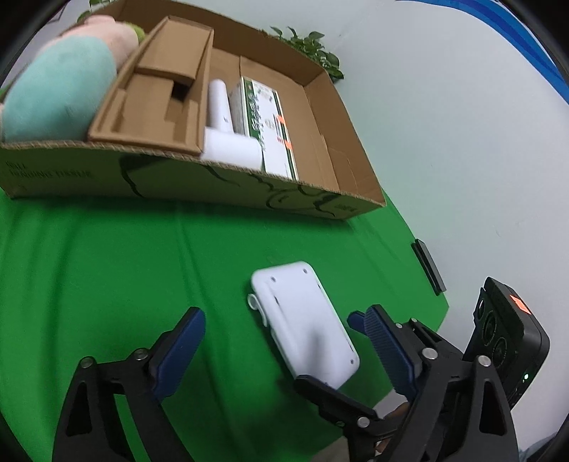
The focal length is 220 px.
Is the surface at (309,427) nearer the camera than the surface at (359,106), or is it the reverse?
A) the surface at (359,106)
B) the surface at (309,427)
B
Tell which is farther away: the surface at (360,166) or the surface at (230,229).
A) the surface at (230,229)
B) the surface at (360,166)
B
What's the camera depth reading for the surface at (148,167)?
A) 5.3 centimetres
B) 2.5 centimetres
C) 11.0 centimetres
C
